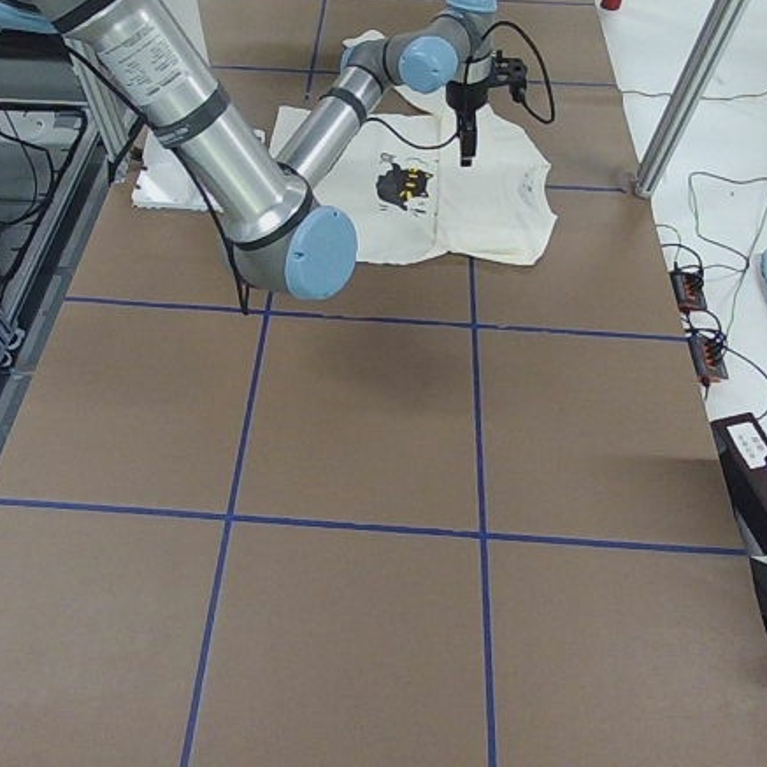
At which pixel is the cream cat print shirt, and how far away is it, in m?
(406, 190), 1.452 m
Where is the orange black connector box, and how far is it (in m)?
(690, 292), 1.377 m
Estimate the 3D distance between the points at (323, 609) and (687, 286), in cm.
100.3
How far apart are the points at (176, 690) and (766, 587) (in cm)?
90.8
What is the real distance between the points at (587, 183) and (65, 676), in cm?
136.1
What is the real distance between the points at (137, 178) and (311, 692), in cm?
110.2
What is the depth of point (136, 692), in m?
0.883
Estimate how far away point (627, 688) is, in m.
0.884
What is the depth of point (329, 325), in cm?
123.4
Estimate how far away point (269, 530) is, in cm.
100.9
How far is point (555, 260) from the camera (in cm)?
133.8
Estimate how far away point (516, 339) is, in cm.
122.3
